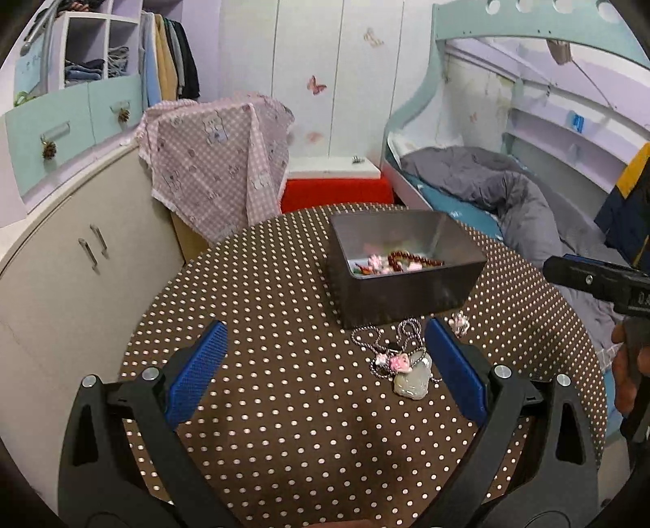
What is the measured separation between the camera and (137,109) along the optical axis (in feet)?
2.311

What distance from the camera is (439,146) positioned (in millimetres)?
1604

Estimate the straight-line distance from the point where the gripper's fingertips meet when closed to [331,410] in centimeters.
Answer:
9.0

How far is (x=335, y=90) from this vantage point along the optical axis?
1369 mm

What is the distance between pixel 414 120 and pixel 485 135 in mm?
701

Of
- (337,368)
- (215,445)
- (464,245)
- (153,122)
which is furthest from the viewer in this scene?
(153,122)

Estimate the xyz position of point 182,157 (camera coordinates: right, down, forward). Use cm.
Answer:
(-56.4, -36.7, 81.9)

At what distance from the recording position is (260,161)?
847 millimetres

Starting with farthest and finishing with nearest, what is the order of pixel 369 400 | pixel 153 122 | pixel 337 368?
pixel 153 122
pixel 337 368
pixel 369 400

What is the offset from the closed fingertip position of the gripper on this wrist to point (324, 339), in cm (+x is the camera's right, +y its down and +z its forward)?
(-0.1, 4.4, 8.2)

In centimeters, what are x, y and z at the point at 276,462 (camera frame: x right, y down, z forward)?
(-3.4, 14.5, 12.3)

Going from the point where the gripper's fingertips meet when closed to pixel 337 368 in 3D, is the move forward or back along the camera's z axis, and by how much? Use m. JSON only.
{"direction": "forward", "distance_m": 0.060}

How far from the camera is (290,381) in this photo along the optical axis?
0.585 ft

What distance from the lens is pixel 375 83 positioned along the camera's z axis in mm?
1355

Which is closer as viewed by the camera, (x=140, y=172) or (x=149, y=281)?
(x=140, y=172)

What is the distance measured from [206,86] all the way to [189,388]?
163.0 cm

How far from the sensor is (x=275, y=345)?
0.670 ft

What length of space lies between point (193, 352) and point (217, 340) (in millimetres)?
19

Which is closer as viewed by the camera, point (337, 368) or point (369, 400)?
point (369, 400)

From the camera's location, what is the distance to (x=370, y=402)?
0.167 m

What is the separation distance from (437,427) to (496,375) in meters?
0.131

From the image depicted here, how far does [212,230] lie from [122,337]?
587 mm

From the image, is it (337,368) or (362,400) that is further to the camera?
(337,368)

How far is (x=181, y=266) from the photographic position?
1135 millimetres

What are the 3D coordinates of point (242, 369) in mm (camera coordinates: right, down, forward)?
(-69, 98, 182)

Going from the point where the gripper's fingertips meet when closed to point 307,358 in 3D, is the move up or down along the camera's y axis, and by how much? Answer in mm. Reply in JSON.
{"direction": "down", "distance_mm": 55}

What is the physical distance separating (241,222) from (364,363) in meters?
0.903
